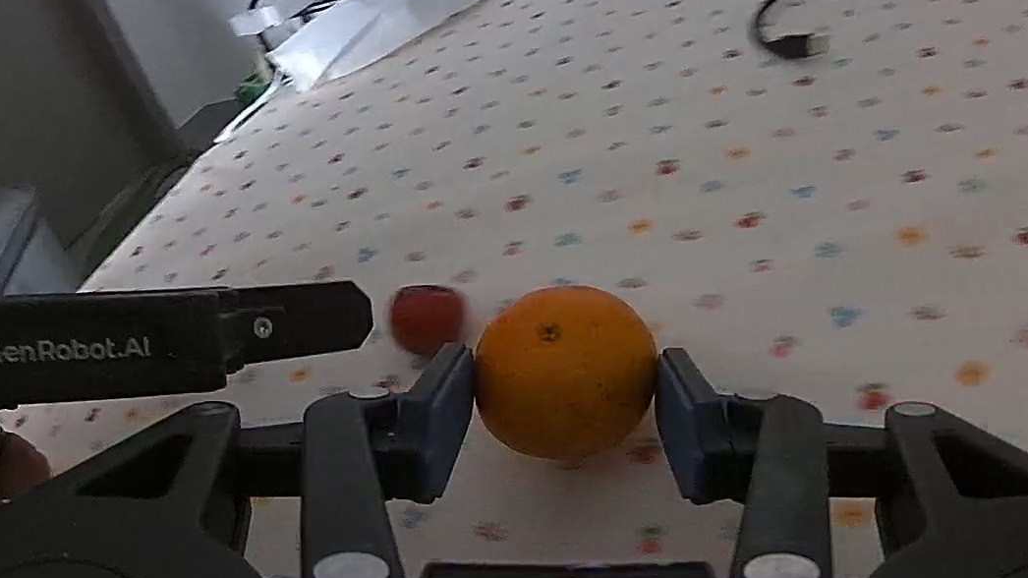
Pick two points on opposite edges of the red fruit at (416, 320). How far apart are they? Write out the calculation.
Physical size ≈ 2.4 cm
Endpoints: (388, 320), (465, 320)
Size in the image = 465 - 388 = 77 px
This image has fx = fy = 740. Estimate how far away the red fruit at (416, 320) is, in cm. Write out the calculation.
Distance = focal length × physical size / size in the image = 740 × 2.4 / 77 = 23.1 cm
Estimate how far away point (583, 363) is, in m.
0.12
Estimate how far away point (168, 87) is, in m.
2.52
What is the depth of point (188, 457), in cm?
7.4
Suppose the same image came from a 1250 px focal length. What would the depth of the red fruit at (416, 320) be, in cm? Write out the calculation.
Distance = focal length × physical size / size in the image = 1250 × 2.4 / 77 = 39.0 cm
